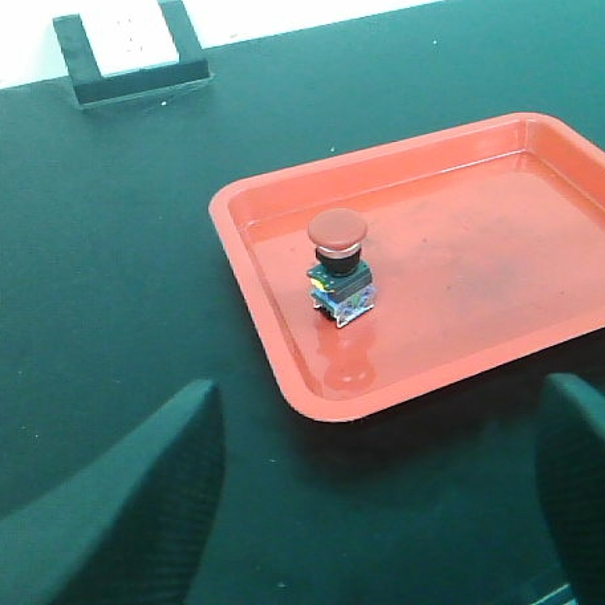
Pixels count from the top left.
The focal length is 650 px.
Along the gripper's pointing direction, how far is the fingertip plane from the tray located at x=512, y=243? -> Around 386 millimetres forward.
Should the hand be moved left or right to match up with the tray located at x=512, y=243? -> Right for the tray located at x=512, y=243.
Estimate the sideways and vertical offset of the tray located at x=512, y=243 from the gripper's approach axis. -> It's 107 millimetres right and 109 millimetres down in the gripper's frame.
